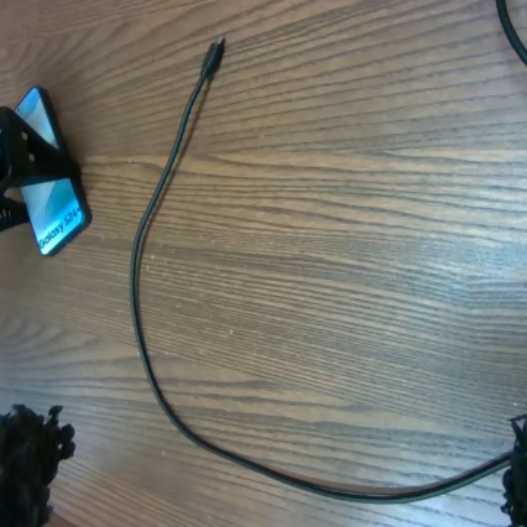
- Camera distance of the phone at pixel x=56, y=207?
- 0.441 meters
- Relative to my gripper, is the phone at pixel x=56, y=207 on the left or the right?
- left
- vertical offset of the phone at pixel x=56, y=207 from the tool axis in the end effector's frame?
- 0.066 meters down
